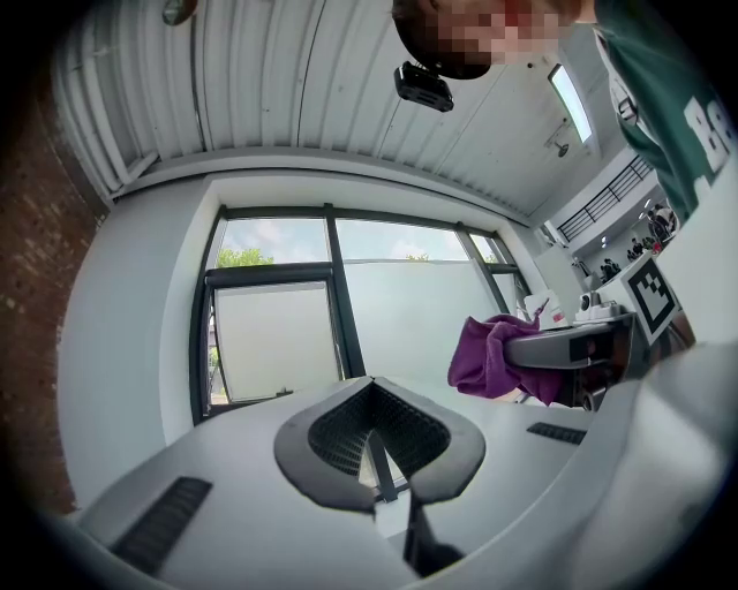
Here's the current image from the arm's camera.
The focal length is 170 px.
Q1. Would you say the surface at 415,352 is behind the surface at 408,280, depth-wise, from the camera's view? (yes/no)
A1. No.

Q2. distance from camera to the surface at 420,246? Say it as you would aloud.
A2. Six feet.

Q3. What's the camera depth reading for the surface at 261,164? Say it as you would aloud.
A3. Three feet.

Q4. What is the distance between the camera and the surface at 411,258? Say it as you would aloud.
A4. Five feet.

